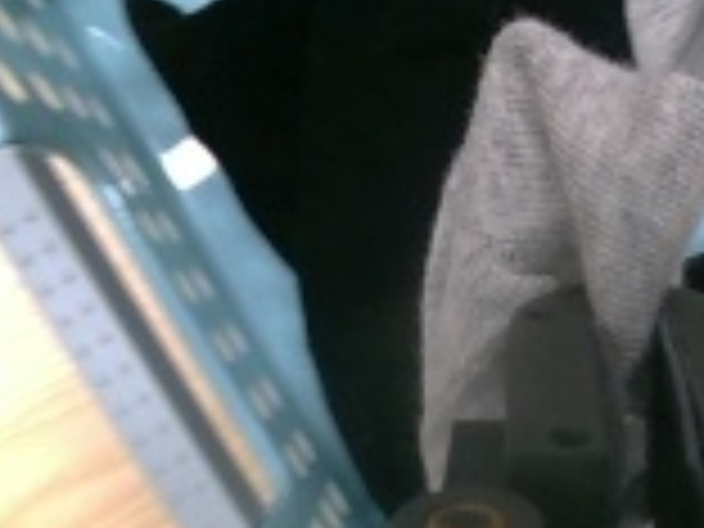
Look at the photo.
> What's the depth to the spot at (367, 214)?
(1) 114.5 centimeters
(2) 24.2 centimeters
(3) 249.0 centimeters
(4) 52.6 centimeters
(2)
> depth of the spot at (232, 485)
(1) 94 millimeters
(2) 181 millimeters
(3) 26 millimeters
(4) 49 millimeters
(2)
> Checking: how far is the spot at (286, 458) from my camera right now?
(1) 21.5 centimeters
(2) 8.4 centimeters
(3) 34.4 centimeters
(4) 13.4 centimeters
(1)
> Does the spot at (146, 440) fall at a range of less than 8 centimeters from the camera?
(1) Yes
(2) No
(2)
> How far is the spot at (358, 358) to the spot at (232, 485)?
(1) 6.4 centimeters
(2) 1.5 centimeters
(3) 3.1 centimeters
(1)
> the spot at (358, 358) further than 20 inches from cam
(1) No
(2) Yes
(1)
